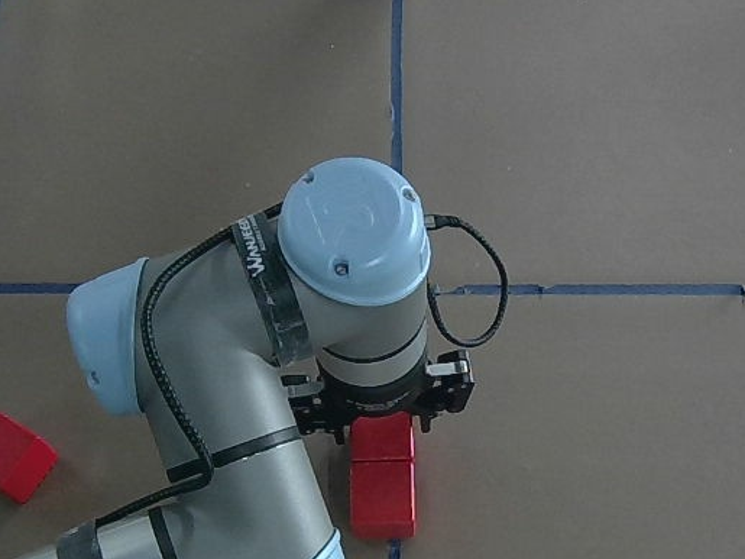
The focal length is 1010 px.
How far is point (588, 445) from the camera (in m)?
0.85
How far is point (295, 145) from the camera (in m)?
0.95
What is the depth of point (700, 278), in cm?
90.2
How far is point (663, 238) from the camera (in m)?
0.92
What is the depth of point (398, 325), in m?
0.58
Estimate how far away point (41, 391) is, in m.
0.86
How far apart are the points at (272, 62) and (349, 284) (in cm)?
55.0
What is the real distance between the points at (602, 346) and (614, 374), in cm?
3.1
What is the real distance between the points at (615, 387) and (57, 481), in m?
0.47
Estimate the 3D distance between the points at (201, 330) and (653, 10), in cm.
70.0
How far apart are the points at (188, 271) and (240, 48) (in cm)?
54.4
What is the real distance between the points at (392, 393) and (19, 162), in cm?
50.0
